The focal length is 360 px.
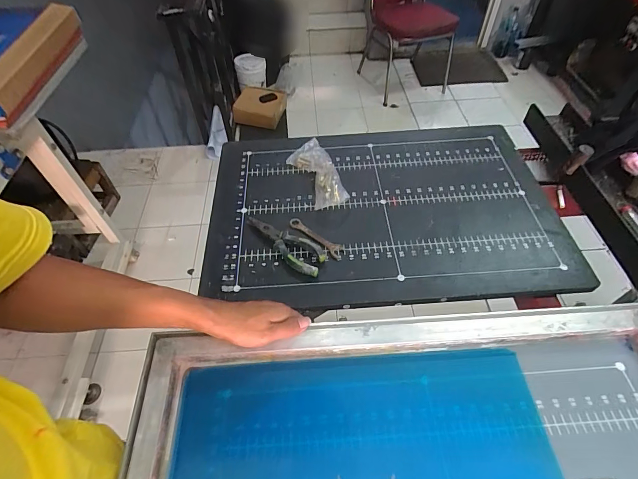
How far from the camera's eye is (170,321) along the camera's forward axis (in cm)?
41.4

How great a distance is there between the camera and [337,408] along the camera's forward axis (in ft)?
1.42

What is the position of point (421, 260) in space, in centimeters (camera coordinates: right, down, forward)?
(16.3, 3.4, 56.8)

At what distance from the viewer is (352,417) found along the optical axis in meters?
0.43

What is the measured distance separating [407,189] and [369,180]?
75 mm

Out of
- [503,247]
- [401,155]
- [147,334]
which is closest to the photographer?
[503,247]

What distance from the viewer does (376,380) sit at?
1.488 feet

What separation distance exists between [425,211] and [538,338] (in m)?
0.26

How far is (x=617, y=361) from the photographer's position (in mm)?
462

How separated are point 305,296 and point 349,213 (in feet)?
0.61

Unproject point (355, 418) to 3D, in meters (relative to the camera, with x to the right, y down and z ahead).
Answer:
(0.043, 0.213, 0.426)

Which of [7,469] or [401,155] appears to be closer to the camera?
[7,469]

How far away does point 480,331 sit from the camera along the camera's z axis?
0.46 meters

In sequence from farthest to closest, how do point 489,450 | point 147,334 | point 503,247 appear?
point 147,334 > point 503,247 > point 489,450

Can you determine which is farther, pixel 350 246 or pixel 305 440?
pixel 350 246

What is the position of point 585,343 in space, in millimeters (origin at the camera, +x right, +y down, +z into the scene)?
(353, 138, 476)

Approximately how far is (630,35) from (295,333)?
240.1 centimetres

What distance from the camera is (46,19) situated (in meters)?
0.91

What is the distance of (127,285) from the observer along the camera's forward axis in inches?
16.01

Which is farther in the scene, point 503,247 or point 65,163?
point 65,163

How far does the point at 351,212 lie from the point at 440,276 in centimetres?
19.0

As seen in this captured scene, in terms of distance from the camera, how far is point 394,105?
101.51 inches

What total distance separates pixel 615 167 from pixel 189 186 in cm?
187.3
